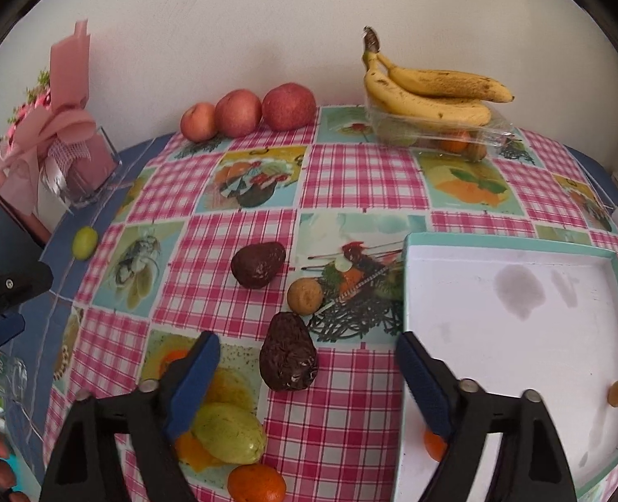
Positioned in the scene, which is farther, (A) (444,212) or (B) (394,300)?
(A) (444,212)

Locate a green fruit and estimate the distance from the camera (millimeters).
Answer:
[229,433], 108 millimeters

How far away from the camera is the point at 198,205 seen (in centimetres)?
26.5

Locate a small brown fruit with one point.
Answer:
(616, 393)

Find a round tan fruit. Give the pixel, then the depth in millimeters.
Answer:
(305, 296), 166 millimeters

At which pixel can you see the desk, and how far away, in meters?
(361,181), 0.245 meters

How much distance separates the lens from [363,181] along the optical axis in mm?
244

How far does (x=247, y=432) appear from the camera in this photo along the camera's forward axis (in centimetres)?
11.0

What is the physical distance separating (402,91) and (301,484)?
35.6cm

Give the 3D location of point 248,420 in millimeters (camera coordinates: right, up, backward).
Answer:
(-35, -97, -118)

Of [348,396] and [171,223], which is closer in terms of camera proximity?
[348,396]

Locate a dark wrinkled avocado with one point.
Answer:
(288, 358)

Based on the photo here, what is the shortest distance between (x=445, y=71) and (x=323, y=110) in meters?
0.205

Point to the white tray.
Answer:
(513,338)

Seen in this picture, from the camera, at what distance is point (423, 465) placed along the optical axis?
10.4 cm

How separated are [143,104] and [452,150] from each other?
56.5cm

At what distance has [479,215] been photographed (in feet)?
0.658

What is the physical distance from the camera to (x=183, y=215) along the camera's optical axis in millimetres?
262

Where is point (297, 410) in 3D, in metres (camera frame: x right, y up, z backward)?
(-0.007, -0.104, -0.142)

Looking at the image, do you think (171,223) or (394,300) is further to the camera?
(171,223)

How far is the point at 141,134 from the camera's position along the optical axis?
43.9 cm

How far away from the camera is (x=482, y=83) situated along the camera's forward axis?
0.675ft

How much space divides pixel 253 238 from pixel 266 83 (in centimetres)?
30.1
